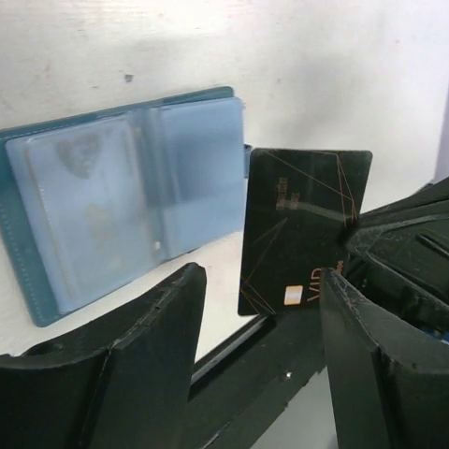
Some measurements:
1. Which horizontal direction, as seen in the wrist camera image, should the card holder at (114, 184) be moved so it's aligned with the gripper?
Right
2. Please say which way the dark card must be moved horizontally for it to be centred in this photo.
Left
